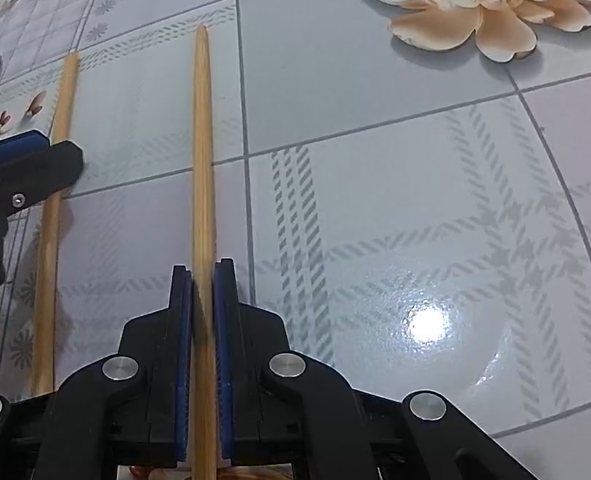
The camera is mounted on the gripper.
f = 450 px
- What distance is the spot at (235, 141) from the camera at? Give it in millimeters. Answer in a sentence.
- The distance between the lens and the spot at (235, 141) is 152 mm.
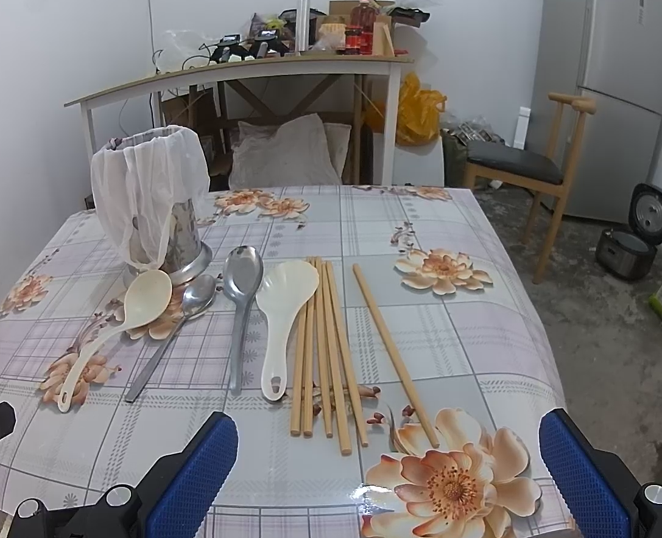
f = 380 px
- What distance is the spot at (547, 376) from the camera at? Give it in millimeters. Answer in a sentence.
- The distance between the lens and the spot at (547, 376) is 292 mm.
